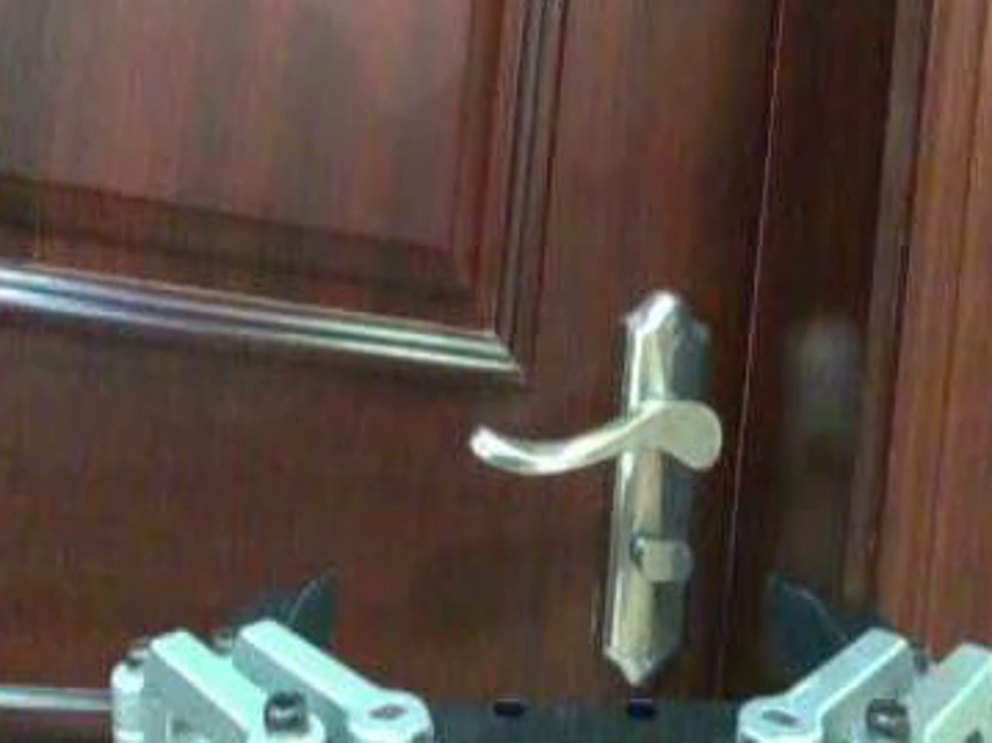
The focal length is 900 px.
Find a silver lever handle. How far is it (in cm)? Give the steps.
Location: (683, 429)
Edge pixels: (470, 442), (719, 433)
Span in the image = sqrt((719 - 470)^2 + (442 - 433)^2) = 249 px
Real span ≈ 11.8 cm
Distance from the camera = focal length * real span / span in the image = 900 * 11.8 / 249 = 42.7 cm
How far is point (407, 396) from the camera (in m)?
0.437
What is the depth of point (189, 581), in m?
0.417
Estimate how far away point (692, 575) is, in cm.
46.4
